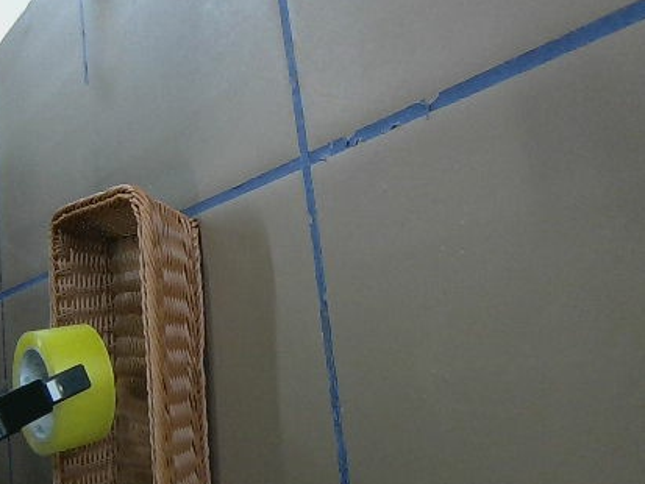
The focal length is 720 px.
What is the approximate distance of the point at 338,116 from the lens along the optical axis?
512mm

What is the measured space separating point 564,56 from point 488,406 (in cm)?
19.8

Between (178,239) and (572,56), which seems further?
(178,239)

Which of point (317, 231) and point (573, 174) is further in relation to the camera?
point (317, 231)

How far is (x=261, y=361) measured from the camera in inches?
23.32

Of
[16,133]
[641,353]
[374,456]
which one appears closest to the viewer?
[641,353]

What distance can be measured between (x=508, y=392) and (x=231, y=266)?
0.964ft

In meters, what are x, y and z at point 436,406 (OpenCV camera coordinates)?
(0.070, 0.100, 0.444)

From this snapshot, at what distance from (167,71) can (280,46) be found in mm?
192

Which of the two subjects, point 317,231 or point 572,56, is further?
point 317,231

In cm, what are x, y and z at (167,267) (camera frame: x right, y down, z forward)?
(-13.2, 2.2, 62.2)

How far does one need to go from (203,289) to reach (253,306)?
82mm

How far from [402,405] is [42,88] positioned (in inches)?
29.88

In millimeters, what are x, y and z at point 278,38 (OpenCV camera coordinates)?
(-35, -162, 567)

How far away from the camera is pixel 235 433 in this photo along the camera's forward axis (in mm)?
623

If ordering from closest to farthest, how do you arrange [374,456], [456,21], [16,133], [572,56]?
1. [572,56]
2. [456,21]
3. [374,456]
4. [16,133]

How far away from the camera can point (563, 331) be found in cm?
37.4

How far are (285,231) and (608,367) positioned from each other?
279 millimetres

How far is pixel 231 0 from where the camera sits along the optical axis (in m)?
0.620

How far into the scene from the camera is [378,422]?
0.484m

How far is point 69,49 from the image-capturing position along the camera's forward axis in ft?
3.033

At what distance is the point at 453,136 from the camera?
42.9 cm

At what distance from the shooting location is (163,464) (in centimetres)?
59.6
